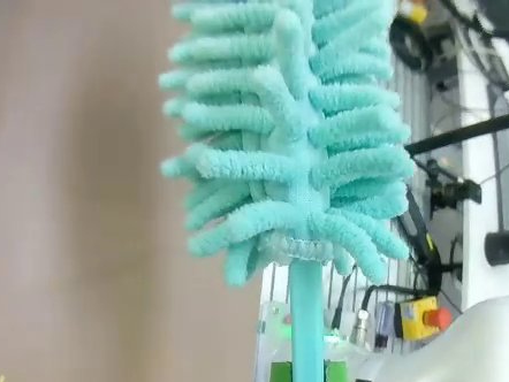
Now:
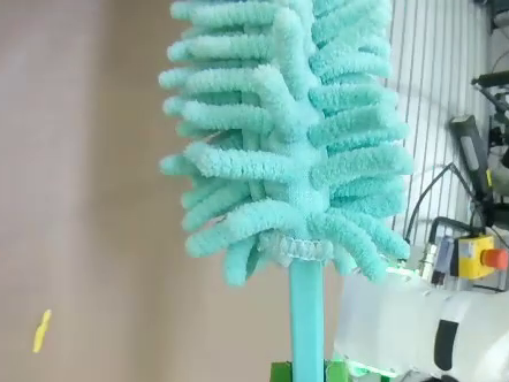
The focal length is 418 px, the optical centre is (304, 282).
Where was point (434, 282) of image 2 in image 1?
[378, 345]
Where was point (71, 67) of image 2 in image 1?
[14, 182]
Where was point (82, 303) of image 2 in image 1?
[28, 368]
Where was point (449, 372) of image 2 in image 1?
out of view
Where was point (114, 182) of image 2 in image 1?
[50, 274]
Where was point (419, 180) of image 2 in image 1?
hidden
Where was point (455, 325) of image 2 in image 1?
out of view
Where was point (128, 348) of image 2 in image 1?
out of view
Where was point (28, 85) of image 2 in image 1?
out of view
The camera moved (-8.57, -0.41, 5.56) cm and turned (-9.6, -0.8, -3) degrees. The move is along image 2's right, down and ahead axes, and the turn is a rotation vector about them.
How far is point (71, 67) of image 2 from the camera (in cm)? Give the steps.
Same point in image 1: (14, 182)
Lens distortion: too large to triangulate
Estimated depth ≈ 22.5 cm
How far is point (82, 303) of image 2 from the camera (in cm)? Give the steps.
Same point in image 1: (28, 368)
Lens distortion: too large to triangulate
Estimated depth ≈ 25.6 cm
